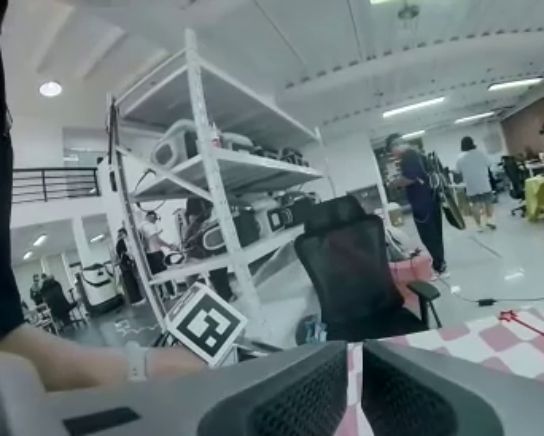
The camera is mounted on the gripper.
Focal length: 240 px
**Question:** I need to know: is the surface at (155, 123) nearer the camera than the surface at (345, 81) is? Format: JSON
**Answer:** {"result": true}

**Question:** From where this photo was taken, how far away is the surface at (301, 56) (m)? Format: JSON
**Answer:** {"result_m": 2.70}

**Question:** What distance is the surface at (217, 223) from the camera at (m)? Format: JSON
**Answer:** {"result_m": 1.23}

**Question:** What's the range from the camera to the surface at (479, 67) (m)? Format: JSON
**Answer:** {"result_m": 2.72}

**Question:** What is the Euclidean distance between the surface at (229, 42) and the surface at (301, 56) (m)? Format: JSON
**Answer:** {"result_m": 0.93}

